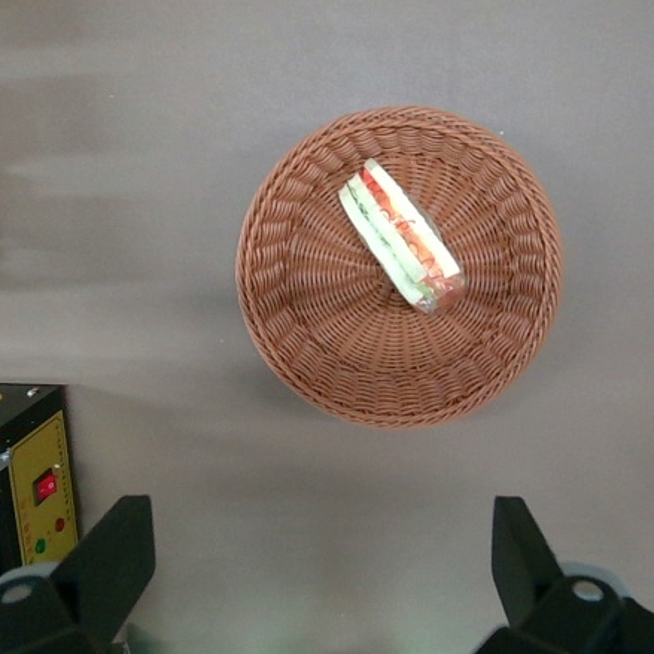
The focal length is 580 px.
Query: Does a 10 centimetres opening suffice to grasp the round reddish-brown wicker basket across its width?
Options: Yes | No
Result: No
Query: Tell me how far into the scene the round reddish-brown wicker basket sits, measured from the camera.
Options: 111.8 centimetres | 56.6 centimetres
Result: 56.6 centimetres
